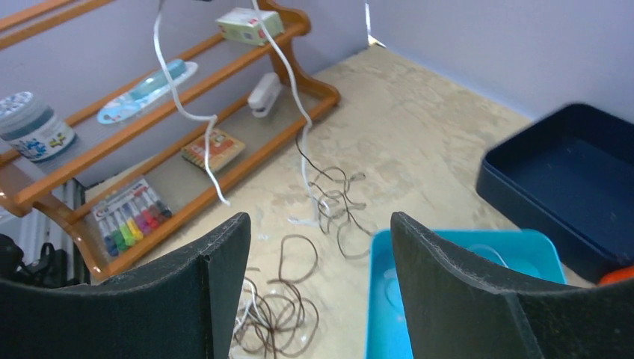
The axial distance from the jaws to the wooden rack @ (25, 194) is 5.7 inches.
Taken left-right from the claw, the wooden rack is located 13.8 inches left.
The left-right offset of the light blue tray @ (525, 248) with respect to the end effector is 8.8 inches right.
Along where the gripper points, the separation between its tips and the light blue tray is 3.3 inches.
